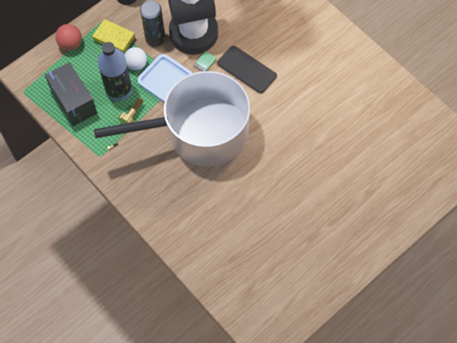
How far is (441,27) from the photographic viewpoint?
332.9cm

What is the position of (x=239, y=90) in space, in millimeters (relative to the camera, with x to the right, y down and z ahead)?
(26, -193, 2098)

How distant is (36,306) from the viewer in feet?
9.488

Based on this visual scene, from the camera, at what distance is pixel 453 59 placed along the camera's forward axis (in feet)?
10.721

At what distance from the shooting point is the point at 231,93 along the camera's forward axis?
2147 millimetres

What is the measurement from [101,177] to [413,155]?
75.0 centimetres

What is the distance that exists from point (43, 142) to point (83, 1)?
64.2 cm

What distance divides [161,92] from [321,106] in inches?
15.74

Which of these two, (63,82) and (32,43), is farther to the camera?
(32,43)

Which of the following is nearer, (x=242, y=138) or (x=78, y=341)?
(x=242, y=138)

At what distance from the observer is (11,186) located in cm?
307.8

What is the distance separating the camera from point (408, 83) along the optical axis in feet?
7.240

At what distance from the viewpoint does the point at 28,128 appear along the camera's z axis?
3.018m

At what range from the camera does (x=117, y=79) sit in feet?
6.924

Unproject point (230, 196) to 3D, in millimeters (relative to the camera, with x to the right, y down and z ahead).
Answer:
(6, 58, 2085)

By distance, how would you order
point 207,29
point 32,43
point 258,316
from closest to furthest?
point 258,316 < point 207,29 < point 32,43

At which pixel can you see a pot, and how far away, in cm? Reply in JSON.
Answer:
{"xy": [200, 118], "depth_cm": 217.0}

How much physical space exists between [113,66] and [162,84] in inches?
7.13

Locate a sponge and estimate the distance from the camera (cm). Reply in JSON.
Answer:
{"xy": [114, 36], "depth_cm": 224.9}
